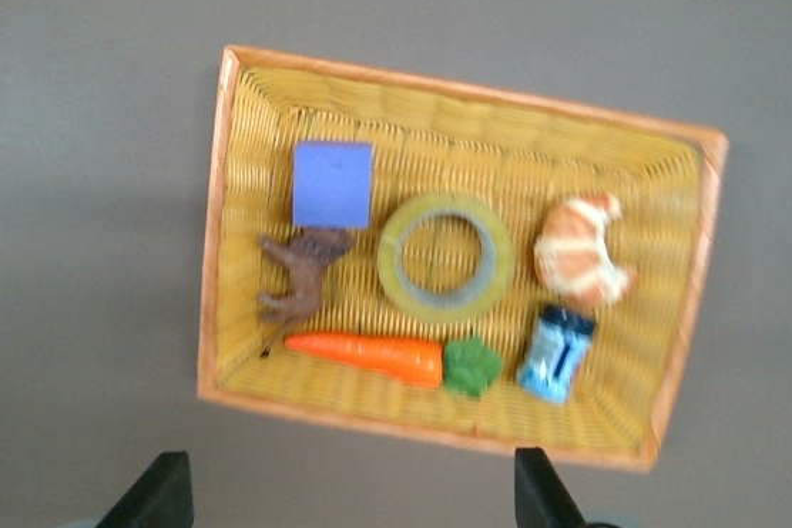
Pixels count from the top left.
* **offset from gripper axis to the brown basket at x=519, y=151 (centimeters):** 12.4 to the right, 11.4 up
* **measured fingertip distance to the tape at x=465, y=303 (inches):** 12.6
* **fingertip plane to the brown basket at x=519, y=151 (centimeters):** 32.3
